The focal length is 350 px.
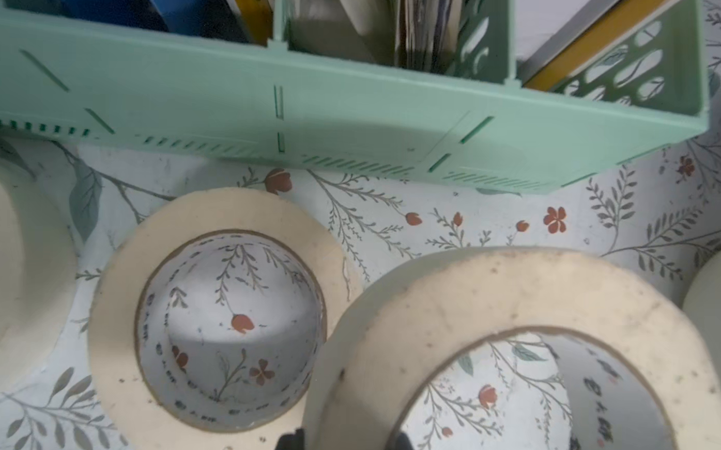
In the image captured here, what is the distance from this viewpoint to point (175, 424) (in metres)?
0.133

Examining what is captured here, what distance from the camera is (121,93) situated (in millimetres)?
129

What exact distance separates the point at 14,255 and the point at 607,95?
27.6 centimetres

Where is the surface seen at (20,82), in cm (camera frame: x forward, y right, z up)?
(12.4, -12.6, 4.9)

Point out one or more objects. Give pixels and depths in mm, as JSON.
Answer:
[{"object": "mint-green file organizer", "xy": [220, 95], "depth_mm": 129}]

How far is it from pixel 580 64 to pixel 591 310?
0.127 m

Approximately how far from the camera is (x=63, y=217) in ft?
0.550

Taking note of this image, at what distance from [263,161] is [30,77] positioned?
0.312ft

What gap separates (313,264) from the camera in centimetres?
15.4

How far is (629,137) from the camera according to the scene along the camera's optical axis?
14.9cm

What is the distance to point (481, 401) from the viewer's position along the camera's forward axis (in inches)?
7.69

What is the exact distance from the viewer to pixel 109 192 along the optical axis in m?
0.174

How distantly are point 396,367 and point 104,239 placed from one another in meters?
0.169

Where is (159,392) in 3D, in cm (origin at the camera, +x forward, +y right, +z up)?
(13.6, -8.5, -6.6)

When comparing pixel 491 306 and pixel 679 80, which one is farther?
pixel 679 80

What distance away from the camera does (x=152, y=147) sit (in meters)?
0.175

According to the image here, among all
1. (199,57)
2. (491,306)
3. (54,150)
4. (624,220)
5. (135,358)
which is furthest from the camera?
(624,220)

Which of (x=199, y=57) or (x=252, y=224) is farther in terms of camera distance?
(x=252, y=224)
